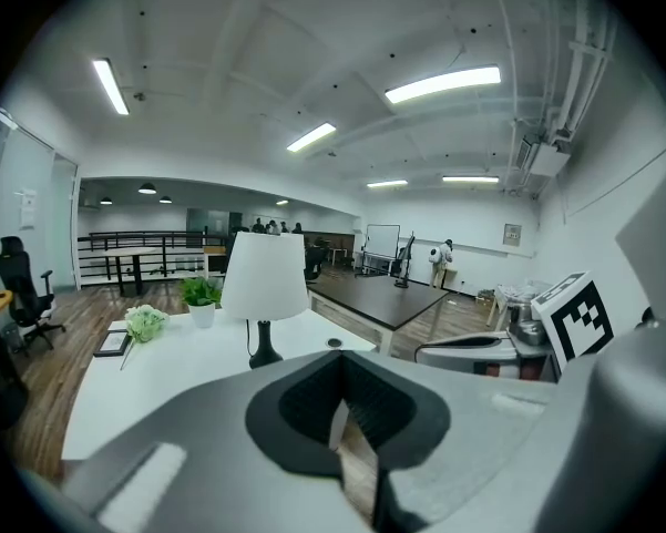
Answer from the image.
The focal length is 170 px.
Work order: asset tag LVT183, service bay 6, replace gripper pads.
**Of the two, the potted plant near (201, 299) and the upright white-shaded lamp near (264, 282), which one is farther back?**
potted plant

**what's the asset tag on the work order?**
LVT183

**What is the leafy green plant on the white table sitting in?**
A white pot

**Which has the larger depth value, the spot at pixel (360, 215) or the spot at pixel (421, 141)?**
spot at pixel (360, 215)

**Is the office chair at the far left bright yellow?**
No, that chair is black.

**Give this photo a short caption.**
Gripper view of an open workspace

